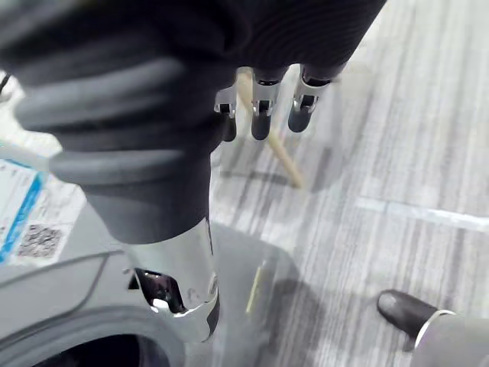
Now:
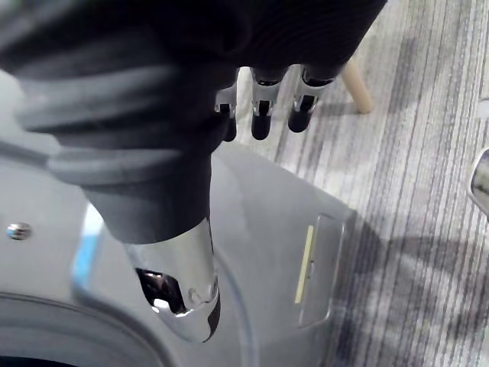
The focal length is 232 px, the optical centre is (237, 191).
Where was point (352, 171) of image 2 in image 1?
[287, 225]
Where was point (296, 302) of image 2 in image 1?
[246, 312]
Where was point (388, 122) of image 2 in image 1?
[310, 198]
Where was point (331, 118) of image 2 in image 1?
[278, 185]
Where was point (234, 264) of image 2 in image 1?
[221, 290]
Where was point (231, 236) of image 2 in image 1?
[222, 275]
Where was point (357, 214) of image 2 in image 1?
[288, 253]
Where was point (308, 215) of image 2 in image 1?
[259, 258]
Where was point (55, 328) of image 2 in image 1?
[159, 319]
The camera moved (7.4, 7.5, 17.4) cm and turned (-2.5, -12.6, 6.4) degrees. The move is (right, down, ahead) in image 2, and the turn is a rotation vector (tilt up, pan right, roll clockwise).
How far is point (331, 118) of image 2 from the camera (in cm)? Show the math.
Same point in image 1: (278, 185)
Lens distortion: small
Without the rotation = (278, 185) rotated by (2.5, 12.6, -6.4) degrees = (332, 166)
Shift in y = 166 - 118 = 48 px
Pixels from centre = 166 - 191 = -25 px
Depth = (focal length × move down - pixels from centre × move ahead) / shift = (232 × 7.5 - (-25) × 17.4) / 48 = (1740 - (-435)) / 48 = 2175 / 48 = 45.3 cm
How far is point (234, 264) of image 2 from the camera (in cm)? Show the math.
Same point in image 1: (221, 290)
Lens distortion: small
Without the rotation = (221, 290) rotated by (2.5, 12.6, -6.4) degrees = (283, 278)
Shift in x = 283 - 234 = 49 px
Pixels from centre = 283 - 237 = 46 px
Depth = (focal length × move right - pixels from centre × move ahead) / shift = (232 × 7.4 - 46 × 17.4) / 49 = (1716.8 - 800.4) / 49 = 916.4 / 49 = 18.7 cm
